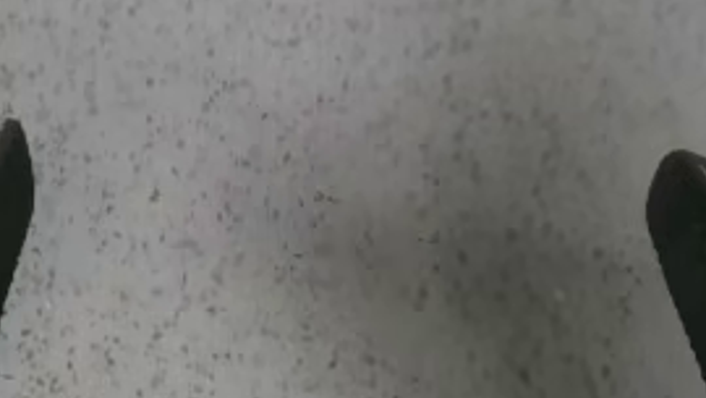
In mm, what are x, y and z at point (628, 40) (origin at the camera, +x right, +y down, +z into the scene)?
(79, -46, 255)

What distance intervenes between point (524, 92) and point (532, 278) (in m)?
0.054

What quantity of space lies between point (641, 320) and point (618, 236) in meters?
0.024

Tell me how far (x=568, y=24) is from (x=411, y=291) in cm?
9.0

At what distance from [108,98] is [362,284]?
9.4cm

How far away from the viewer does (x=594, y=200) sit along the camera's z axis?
251 millimetres

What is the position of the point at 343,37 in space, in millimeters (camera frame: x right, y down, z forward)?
(-3, -48, 254)

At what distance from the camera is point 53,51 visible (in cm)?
25.3

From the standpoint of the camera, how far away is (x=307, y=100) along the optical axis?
9.94 inches

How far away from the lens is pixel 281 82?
253mm

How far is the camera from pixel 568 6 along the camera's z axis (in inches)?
10.08

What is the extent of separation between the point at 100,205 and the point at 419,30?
0.108 m

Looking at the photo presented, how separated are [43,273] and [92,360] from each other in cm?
3.0

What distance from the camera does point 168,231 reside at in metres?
0.248

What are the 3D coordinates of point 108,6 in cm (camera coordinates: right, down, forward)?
(-7.5, -5.9, 25.4)

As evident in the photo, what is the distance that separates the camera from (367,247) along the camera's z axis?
249 millimetres

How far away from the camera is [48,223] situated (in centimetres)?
24.8

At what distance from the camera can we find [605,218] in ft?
0.820
